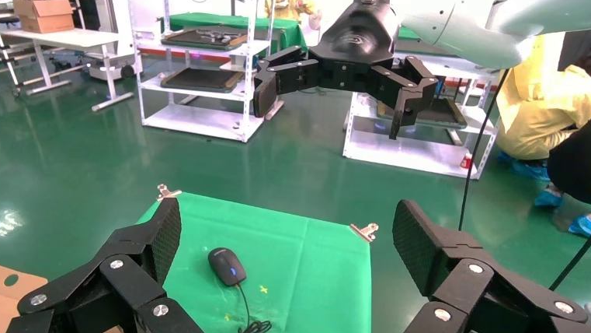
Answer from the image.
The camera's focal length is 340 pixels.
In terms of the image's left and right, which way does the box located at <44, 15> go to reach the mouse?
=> right
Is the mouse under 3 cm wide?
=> no
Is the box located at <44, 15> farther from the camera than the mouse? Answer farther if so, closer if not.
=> farther
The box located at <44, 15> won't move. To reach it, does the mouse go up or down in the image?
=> up
